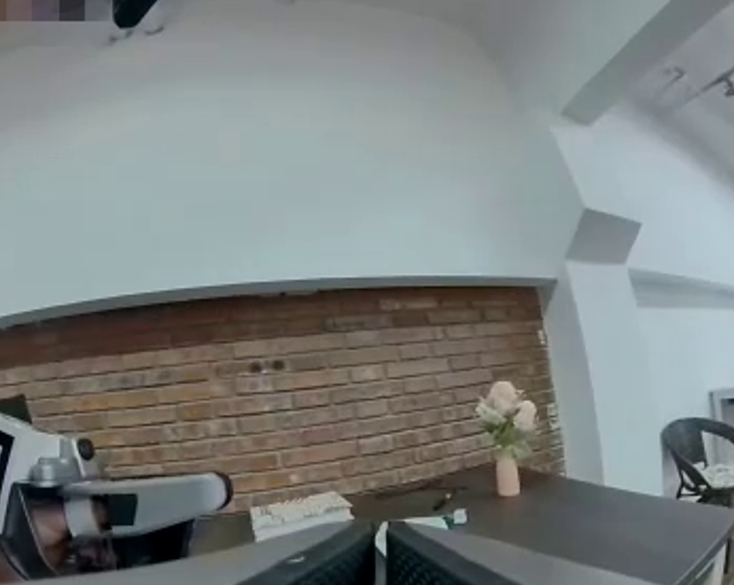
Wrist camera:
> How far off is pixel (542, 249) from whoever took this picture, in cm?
119.3cm
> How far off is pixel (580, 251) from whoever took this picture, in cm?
113.3cm
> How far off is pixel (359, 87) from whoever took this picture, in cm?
127.8cm
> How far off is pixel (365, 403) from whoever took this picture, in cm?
98.0cm
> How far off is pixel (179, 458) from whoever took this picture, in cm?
80.6cm
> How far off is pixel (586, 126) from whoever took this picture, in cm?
125.4cm
